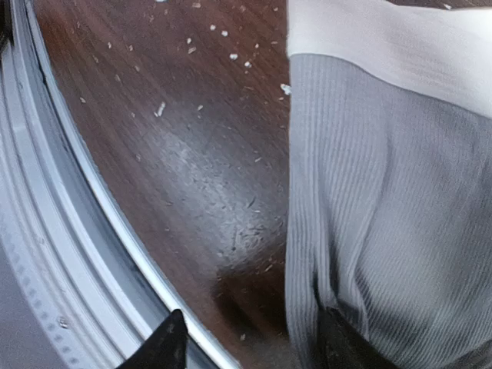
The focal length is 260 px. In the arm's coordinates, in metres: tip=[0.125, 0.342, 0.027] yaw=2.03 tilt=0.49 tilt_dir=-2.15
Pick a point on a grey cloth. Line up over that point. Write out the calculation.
Grey cloth: at (390, 213)
Going straight down, the gripper lands at: (264, 303)
Error right in the image ≈ 0.053 m
Error up in the image ≈ 0.042 m
Image right, in the arm's axes = (cos(yaw), sin(yaw)) = (cos(2.03), sin(2.03)) = (-0.443, 0.896)
Image up, in the arm's axes = (-sin(yaw), cos(yaw)) = (-0.896, -0.443)
Move = error right × image right + error up × image up = 0.053 × (-0.443, 0.896) + 0.042 × (-0.896, -0.443) = (-0.061, 0.029) m
Target = tip + move = (0.125, 0.342) + (-0.061, 0.029) = (0.064, 0.371) m
Distance to move = √((-0.061)² + 0.029²) = 0.068 m
Lined up before the move (within 0.02 m)? 0.068 ≥ 0.02, so no
